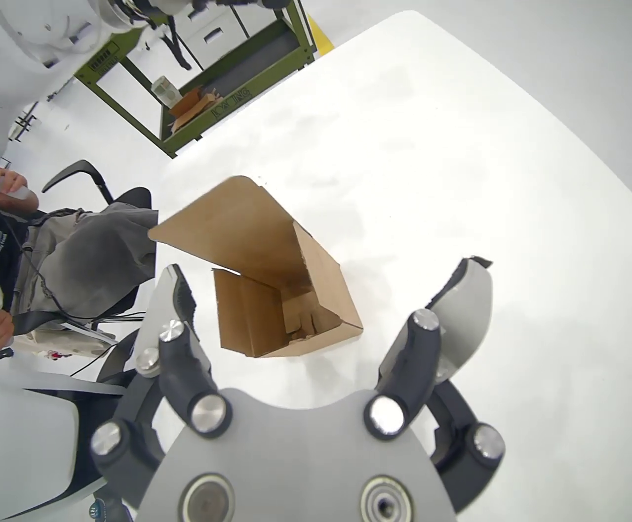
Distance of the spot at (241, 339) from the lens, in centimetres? The spot at (241, 339) sits about 19.3 centimetres away.
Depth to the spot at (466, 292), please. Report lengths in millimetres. It's about 82 millimetres away.
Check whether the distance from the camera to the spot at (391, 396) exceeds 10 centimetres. no
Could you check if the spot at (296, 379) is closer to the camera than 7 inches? no
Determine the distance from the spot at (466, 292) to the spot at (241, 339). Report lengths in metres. Best guess: 0.169 metres.
